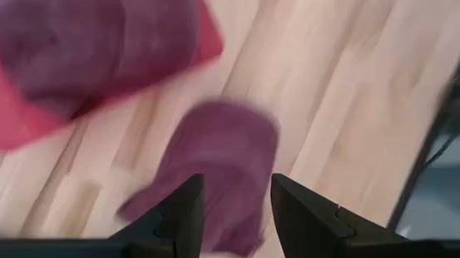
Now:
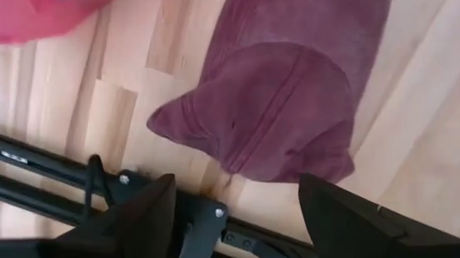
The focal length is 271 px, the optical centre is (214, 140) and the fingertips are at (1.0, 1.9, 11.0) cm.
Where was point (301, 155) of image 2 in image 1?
[231, 233]
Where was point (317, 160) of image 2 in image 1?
[240, 236]
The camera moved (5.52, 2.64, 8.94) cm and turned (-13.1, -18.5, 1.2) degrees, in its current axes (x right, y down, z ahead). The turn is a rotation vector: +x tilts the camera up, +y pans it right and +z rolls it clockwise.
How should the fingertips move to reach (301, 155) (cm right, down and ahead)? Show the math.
Match in image 1: (231, 233)
Lens distortion: small
Without the rotation = (231, 233) rotated by (13.1, 18.5, -1.2) degrees = (322, 170)
Parallax in x = 322 − 301 = 21 px
Pixels from centre = 322 − 214 = 108 px
Depth = (focal length × move right − pixels from centre × move ahead) ÷ parallax = (271 × 5.52 − 108 × 8.94) ÷ 21 = (1495.92 − 965.52) ÷ 21 = 530.4 ÷ 21 = 25.3 cm
Right of the camera = (x − centre x) × depth ÷ focal length = (301 − 214) × 25.3 ÷ 271 = 8.1 cm
Down from the camera = (y − centre y) × depth ÷ focal length = (155 − 140) × 25.3 ÷ 271 = 1.4 cm
Offset = (right, down, depth) − fingertips = (8.1, 1.4, 25.3) − (1.0, 1.9, 11.0) = (7.1, -0.5, 14.3) cm
Is that point where the fingertips would close? no
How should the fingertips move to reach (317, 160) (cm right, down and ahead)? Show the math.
Match in image 1: (240, 236)
Lens distortion: small, but there's too little parallax to triangulate reliably
Depth ≈ 25.5 cm
Right of the camera = (x − centre x) × depth ÷ focal length = (317 − 214) × 25.5 ÷ 271 = 9.7 cm
Down from the camera = (y − centre y) × depth ÷ focal length = (160 − 140) × 25.5 ÷ 271 = 1.9 cm
Offset = (right, down, depth) − fingertips = (9.7, 1.9, 25.5) − (1.0, 1.9, 11.0) = (8.7, 0.0, 14.5) cm
Is that point where the fingertips would close? no
